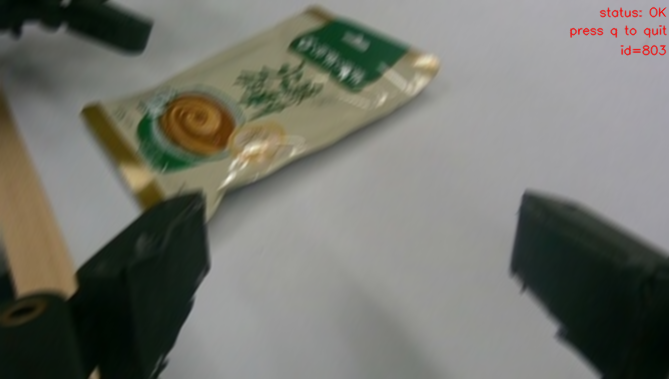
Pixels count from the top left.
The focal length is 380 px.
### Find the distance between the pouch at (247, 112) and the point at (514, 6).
237 mm

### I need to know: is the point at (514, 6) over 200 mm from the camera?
yes

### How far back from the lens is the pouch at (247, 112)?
212 mm

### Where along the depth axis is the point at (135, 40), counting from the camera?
211 mm

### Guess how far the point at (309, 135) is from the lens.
203 mm

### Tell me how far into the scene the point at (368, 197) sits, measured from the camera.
194 mm

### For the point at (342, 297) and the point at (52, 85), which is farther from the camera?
the point at (52, 85)

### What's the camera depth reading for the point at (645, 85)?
242 mm

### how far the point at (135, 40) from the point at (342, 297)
184 mm

